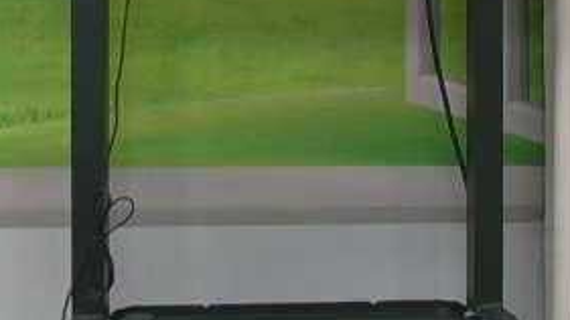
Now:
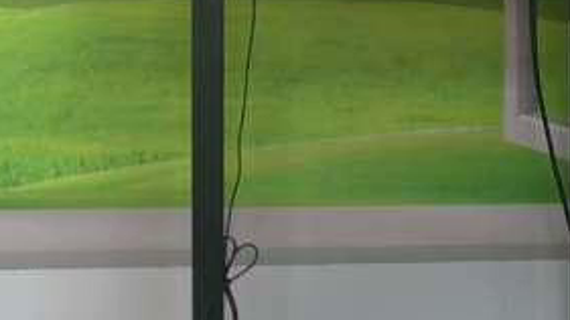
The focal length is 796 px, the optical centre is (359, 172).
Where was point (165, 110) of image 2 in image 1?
[57, 68]
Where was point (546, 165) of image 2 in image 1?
[443, 126]
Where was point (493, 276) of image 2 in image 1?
[394, 240]
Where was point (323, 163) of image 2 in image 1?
[219, 123]
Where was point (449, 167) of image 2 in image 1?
[348, 128]
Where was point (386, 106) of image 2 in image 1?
[284, 66]
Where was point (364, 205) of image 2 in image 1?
[260, 167]
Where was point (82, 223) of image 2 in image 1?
out of view
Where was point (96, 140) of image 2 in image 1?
out of view
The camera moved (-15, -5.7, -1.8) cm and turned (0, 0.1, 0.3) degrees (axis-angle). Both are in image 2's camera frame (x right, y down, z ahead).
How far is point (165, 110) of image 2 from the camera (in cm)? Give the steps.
In image 1: (57, 68)
Lens distortion: small
Without the rotation = (57, 68) rotated by (0, -0.1, -0.3) degrees = (55, 70)
Shift in x = 55 - 165 = -110 px
Pixels from centre = 55 - 359 = -304 px
Depth = (focal length * move right - pixels from centre * move ahead) / shift = (796 * (-15) - (-304) * (-1.8)) / (-110) = (-11940 - 547.2) / (-110) = -12487.2 / (-110) = 113.5 cm
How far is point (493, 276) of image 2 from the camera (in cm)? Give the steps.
In image 1: (394, 240)
Lens distortion: small
Without the rotation = (394, 240) rotated by (0, -0.1, -0.3) degrees = (393, 240)
Shift in x = 393 - 493 = -100 px
Pixels from centre = 393 - 359 = 34 px
Depth = (focal length * move right - pixels from centre * move ahead) / shift = (796 * (-15) - 34 * (-1.8)) / (-100) = (-11940 - (-61.2)) / (-100) = -11878.8 / (-100) = 118.8 cm
